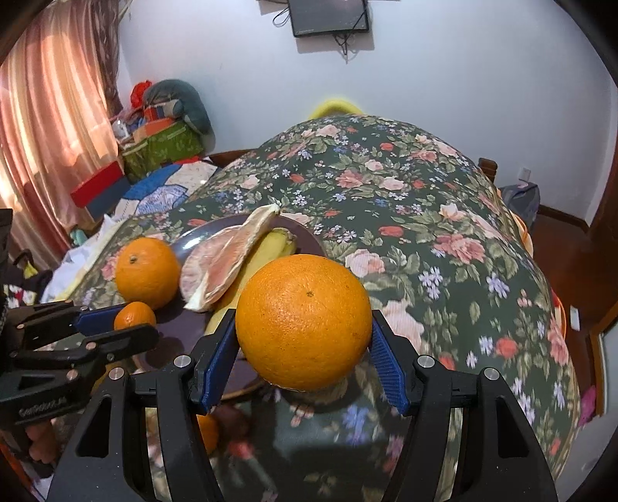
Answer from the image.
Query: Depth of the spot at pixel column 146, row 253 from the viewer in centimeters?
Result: Approx. 17.1 centimeters
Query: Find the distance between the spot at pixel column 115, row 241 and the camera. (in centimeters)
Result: Approx. 29.9 centimeters
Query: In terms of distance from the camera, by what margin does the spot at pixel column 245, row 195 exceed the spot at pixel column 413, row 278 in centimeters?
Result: Approx. 20.8 centimeters
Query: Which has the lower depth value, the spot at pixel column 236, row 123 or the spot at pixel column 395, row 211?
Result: The spot at pixel column 395, row 211
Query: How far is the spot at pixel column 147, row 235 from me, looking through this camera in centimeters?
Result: Approx. 27.8 centimeters
